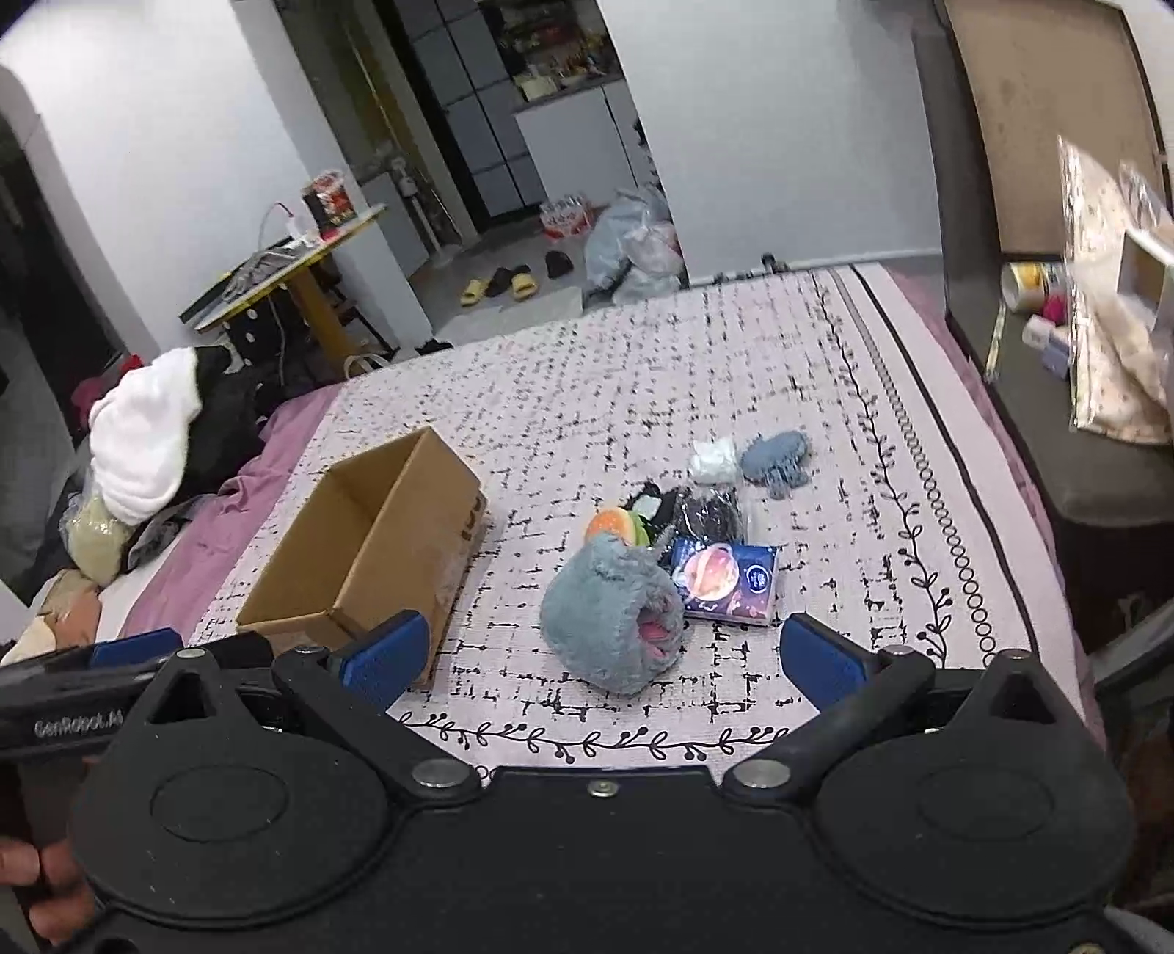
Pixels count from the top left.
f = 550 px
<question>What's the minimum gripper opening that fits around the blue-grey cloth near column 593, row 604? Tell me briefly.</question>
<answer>Probably around 8.4 centimeters.</answer>
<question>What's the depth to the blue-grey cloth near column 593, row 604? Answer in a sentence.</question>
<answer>It's 31.7 centimeters away.</answer>
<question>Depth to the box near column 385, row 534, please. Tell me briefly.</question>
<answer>36.3 centimeters from the camera.</answer>
